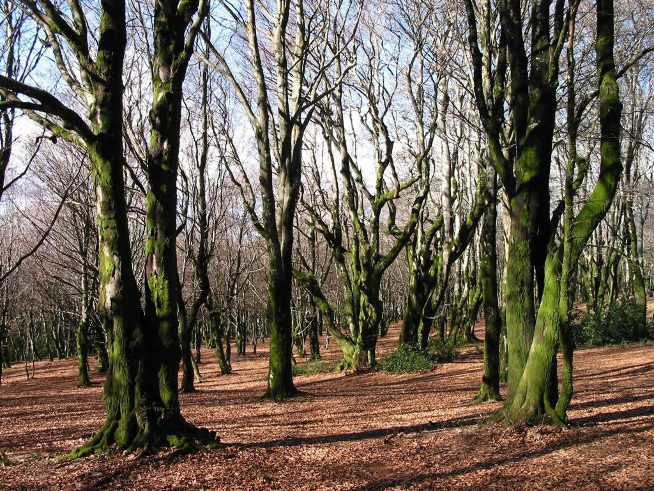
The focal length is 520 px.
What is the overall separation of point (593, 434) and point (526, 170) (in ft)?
9.32

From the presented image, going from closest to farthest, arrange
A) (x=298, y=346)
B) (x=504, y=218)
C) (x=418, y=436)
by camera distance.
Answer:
(x=418, y=436)
(x=504, y=218)
(x=298, y=346)

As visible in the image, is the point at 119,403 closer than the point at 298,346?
Yes

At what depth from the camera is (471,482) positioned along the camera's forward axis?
4.04 meters

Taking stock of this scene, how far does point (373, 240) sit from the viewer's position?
1412cm

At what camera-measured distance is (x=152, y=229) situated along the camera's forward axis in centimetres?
524

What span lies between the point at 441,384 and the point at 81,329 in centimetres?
1211

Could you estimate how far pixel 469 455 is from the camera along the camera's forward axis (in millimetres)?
4785

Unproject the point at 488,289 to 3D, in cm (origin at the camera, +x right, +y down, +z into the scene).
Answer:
(250, 68, 805)

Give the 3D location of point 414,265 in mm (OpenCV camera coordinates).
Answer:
(2506, 578, 14977)

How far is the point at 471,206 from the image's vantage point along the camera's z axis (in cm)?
1653

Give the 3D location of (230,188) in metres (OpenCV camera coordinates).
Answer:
(-3.53, -2.07, 19.11)

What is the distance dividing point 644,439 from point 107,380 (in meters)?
5.02

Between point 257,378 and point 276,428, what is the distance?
9.66 metres

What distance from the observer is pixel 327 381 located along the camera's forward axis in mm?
13312

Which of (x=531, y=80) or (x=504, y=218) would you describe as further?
(x=504, y=218)

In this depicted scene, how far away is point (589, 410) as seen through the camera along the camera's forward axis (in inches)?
257

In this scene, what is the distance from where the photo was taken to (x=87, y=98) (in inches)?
233

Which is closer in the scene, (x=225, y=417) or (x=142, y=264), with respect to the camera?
(x=225, y=417)

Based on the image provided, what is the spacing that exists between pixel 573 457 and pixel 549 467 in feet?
1.22

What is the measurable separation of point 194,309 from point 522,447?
9392mm

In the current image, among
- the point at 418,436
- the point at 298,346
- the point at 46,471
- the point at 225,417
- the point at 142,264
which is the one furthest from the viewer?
the point at 298,346

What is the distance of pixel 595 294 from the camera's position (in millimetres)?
22938
